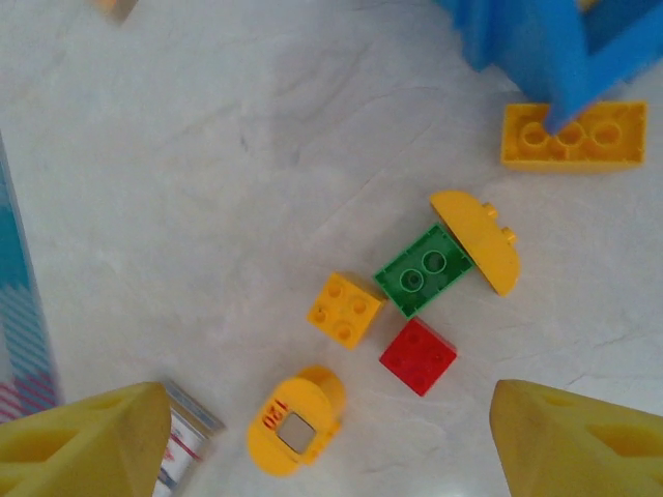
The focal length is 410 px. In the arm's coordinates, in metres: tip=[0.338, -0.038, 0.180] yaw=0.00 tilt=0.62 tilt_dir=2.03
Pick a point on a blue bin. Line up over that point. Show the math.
Blue bin: at (550, 53)
Going straight down, the gripper lands at: (403, 335)
Error right in the image ≈ 0.068 m
Error up in the image ≈ 0.118 m
Image right, in the arm's axes = (cos(yaw), sin(yaw)) = (cos(0.00), sin(0.00)) = (1.000, 0.000)
Image up, in the arm's axes = (-sin(yaw), cos(yaw)) = (0.000, 1.000)
Move = error right × image right + error up × image up = 0.068 × (1.000, 0.000) + 0.118 × (0.000, 1.000) = (0.068, 0.118) m
Goal = tip + move = (0.338, -0.038) + (0.068, 0.118) = (0.406, 0.080) m
Distance to move = √(0.068² + 0.118²) = 0.136 m
Lined up before moving (within 0.02 m)? 0.136 ≥ 0.02, so no
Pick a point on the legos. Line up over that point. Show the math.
Legos: at (425, 271)
Going straight down, the gripper lands at: (403, 335)
Error right in the image ≈ 0.013 m
Error up in the image ≈ 0.036 m
Image right, in the arm's axes = (cos(yaw), sin(yaw)) = (cos(0.00), sin(0.00)) = (1.000, 0.000)
Image up, in the arm's axes = (-sin(yaw), cos(yaw)) = (0.000, 1.000)
Move = error right × image right + error up × image up = 0.013 × (1.000, 0.000) + 0.036 × (0.000, 1.000) = (0.013, 0.036) m
Goal = tip + move = (0.338, -0.038) + (0.013, 0.036) = (0.351, -0.002) m
Distance to move = √(0.013² + 0.036²) = 0.038 m
Lined up before moving (within 0.02 m)? 0.038 ≥ 0.02, so no
